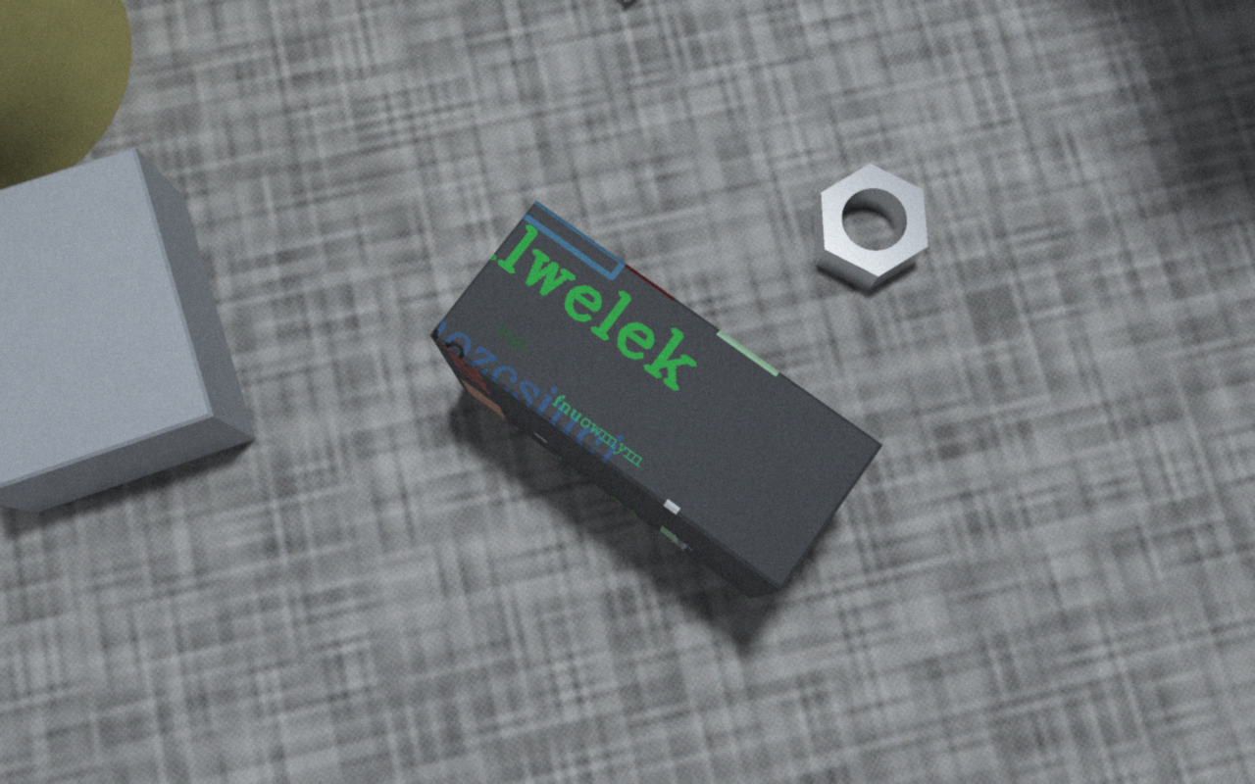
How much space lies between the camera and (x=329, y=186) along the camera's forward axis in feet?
1.040

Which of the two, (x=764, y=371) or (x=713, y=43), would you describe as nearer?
(x=764, y=371)

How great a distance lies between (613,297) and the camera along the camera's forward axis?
0.252 metres

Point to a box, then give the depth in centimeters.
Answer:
(652,403), 24.8 centimeters

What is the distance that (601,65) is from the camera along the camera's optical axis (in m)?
0.324

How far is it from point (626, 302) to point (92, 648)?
0.518 ft

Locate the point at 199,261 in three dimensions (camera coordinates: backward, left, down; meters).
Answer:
(-0.308, 0.109, -0.033)

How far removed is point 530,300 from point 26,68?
0.438 feet

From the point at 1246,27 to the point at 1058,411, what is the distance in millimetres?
121

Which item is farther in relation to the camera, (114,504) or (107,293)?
(114,504)

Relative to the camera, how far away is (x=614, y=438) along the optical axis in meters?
0.246

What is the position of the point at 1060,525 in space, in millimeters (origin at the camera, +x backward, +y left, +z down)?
(-301, -108, 33)

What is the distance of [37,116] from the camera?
0.293m

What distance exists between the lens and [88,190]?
281mm

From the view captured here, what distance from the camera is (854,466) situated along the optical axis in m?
0.246

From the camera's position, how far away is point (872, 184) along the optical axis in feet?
0.997

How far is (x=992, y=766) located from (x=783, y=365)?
0.109 meters

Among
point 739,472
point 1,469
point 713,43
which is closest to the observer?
point 739,472
